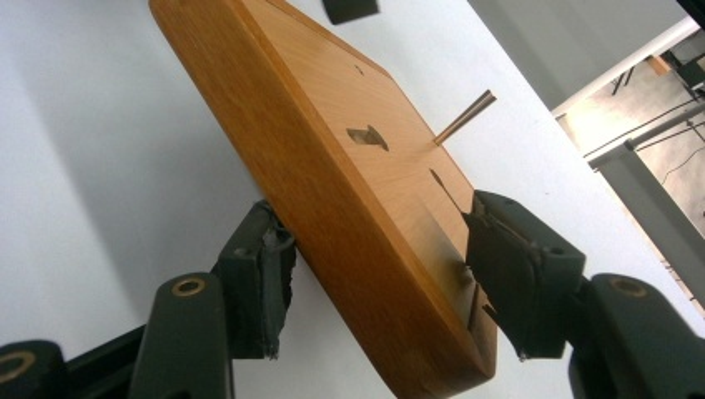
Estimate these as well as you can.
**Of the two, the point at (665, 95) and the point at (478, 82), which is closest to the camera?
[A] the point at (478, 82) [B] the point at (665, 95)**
A

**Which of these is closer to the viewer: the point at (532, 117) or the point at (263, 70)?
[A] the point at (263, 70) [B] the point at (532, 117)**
A

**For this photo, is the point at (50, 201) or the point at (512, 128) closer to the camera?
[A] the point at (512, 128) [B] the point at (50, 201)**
B

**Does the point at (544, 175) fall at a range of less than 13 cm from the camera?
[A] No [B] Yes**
A

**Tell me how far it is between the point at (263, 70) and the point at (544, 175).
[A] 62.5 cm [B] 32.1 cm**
B

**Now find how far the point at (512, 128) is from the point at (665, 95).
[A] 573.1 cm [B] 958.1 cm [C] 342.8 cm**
A

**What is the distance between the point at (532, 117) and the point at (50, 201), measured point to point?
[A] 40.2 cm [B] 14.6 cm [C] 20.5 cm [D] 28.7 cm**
A

